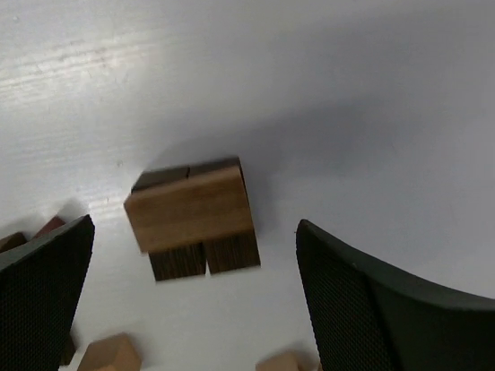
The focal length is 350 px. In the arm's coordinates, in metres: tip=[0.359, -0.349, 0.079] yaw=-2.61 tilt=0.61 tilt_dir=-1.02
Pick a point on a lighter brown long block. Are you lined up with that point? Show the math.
Lighter brown long block: at (203, 207)
Going straight down, the gripper lands at: (195, 205)
Offset right in the picture ≈ 0.003 m
Offset up in the picture ≈ -0.001 m
Picture right, in the arm's axes = (cos(yaw), sin(yaw)) = (cos(-2.61), sin(-2.61)) = (-0.862, -0.507)
Picture up, in the arm's axes = (-sin(yaw), cos(yaw)) = (0.507, -0.862)
Move = offset right × picture right + offset up × picture up = 0.003 × (-0.862, -0.507) + (-0.001) × (0.507, -0.862) = (-0.003, -0.001) m
Target = tip + move = (0.359, -0.349) + (-0.003, -0.001) = (0.356, -0.350) m
Length of the move = √((-0.003)² + (-0.001)²) = 0.003 m
Lined up (within 0.02 m)? 0.003 < 0.02, so yes
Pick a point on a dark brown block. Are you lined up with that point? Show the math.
Dark brown block: at (181, 263)
Going straight down, the gripper lands at: (195, 205)
Offset right in the picture ≈ -0.008 m
Offset up in the picture ≈ -0.039 m
Picture right, in the arm's axes = (cos(yaw), sin(yaw)) = (cos(-2.61), sin(-2.61)) = (-0.862, -0.507)
Picture up, in the arm's axes = (-sin(yaw), cos(yaw)) = (0.507, -0.862)
Move = offset right × picture right + offset up × picture up = -0.008 × (-0.862, -0.507) + (-0.039) × (0.507, -0.862) = (-0.013, 0.038) m
Target = tip + move = (0.359, -0.349) + (-0.013, 0.038) = (0.346, -0.311) m
Length of the move = √((-0.013)² + 0.038²) = 0.040 m
Lined up (within 0.02 m)? 0.040 ≥ 0.02, so no
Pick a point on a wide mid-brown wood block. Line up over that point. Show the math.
Wide mid-brown wood block: at (109, 368)
Going straight down, the gripper lands at: (195, 205)
Offset right in the picture ≈ -0.057 m
Offset up in the picture ≈ -0.120 m
Picture right, in the arm's axes = (cos(yaw), sin(yaw)) = (cos(-2.61), sin(-2.61)) = (-0.862, -0.507)
Picture up, in the arm's axes = (-sin(yaw), cos(yaw)) = (0.507, -0.862)
Move = offset right × picture right + offset up × picture up = -0.057 × (-0.862, -0.507) + (-0.120) × (0.507, -0.862) = (-0.012, 0.132) m
Target = tip + move = (0.359, -0.349) + (-0.012, 0.132) = (0.347, -0.217) m
Length of the move = √((-0.012)² + 0.132²) = 0.133 m
Lined up before moving (within 0.02 m)? 0.133 ≥ 0.02, so no
